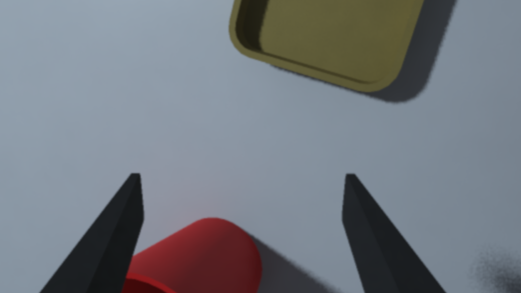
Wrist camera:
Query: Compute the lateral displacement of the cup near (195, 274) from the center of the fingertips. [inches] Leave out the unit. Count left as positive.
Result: +0.9
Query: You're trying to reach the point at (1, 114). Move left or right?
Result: left
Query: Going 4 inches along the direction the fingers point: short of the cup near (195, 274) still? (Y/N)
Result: N
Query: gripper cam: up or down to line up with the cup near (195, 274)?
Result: down
